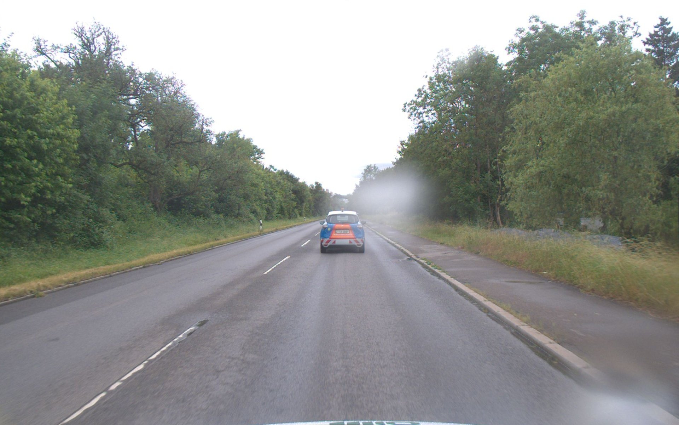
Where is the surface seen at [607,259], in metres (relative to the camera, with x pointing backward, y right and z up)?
(-9.15, 4.20, -0.77)

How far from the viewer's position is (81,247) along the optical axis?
74.0ft

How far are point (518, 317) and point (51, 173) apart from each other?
1824cm

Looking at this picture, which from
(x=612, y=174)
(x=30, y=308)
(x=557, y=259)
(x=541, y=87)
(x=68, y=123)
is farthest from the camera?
(x=68, y=123)

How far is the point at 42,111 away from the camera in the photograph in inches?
722

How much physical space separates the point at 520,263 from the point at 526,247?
674 millimetres

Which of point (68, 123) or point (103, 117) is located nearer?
point (68, 123)

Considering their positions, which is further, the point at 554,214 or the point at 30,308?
the point at 554,214

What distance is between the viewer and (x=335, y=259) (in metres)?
18.5

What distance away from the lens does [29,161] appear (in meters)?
17.8

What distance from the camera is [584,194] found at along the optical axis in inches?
622

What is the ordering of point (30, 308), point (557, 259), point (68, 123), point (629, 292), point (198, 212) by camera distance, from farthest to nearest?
point (198, 212) → point (68, 123) → point (557, 259) → point (30, 308) → point (629, 292)

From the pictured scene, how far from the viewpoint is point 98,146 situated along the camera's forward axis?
967 inches

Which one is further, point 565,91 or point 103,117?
point 103,117

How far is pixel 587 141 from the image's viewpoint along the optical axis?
53.8 feet

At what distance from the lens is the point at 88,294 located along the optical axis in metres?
11.8

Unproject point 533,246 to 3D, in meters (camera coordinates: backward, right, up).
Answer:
(-14.00, 4.63, -0.88)

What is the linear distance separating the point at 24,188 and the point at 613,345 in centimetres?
1748

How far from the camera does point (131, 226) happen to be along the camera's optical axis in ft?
103

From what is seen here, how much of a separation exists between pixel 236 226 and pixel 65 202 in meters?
29.9

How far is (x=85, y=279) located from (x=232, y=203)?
39555 millimetres

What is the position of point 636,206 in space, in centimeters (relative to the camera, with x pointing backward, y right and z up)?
(-1596, 815, 7)

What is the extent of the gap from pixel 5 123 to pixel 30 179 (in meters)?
1.95
